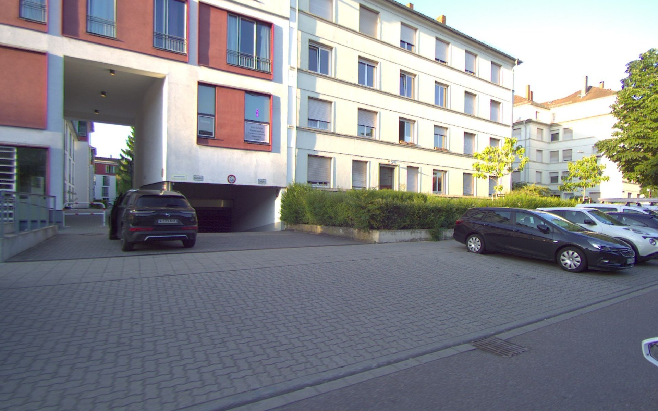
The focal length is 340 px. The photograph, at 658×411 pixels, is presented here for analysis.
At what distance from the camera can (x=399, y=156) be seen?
22.2 m

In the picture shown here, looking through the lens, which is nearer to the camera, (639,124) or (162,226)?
(162,226)

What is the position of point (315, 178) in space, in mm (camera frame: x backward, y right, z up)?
(-18961, -904, 1567)

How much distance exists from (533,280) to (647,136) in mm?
14927

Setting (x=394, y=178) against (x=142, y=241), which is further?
(x=394, y=178)

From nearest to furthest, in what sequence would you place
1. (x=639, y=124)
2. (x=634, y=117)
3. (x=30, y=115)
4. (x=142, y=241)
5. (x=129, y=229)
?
(x=129, y=229), (x=142, y=241), (x=30, y=115), (x=639, y=124), (x=634, y=117)

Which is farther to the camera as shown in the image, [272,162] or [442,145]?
[442,145]

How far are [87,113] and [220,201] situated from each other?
1040cm

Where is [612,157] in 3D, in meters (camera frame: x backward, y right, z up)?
(-17.19, 14.34, 2.47)

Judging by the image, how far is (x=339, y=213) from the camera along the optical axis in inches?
550

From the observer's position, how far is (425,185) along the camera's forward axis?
77.7 feet

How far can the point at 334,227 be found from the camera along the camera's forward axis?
14055mm

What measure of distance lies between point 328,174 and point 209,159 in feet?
21.7

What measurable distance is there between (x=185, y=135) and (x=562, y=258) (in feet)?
48.6

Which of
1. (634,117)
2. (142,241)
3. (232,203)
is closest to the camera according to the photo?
(142,241)

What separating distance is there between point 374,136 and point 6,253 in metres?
17.7

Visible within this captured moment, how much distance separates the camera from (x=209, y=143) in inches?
620

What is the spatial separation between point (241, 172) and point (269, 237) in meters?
5.22

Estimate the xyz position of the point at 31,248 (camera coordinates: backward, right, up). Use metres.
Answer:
(-8.46, -7.51, -0.99)

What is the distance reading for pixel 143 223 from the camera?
28.3 ft

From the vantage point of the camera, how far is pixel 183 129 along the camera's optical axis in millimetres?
15199

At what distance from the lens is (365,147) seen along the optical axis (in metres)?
20.7

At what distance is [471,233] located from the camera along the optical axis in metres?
10.7
